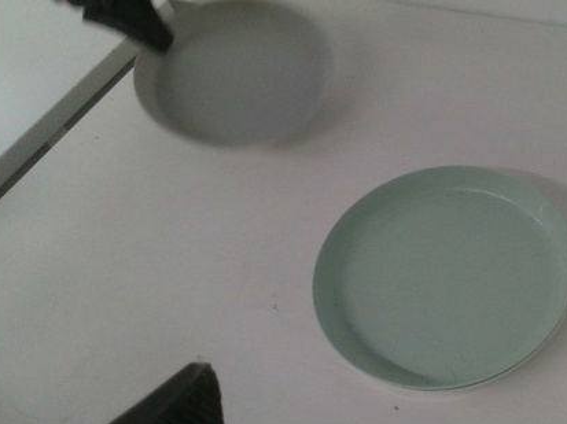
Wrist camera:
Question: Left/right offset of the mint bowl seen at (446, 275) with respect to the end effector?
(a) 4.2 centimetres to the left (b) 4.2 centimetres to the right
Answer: (b)

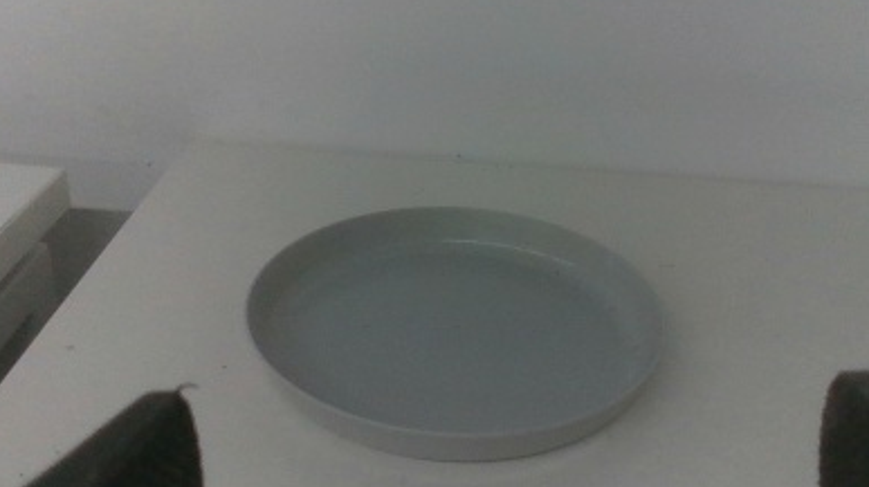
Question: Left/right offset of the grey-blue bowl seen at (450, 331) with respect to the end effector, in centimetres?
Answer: 1.6 centimetres to the left

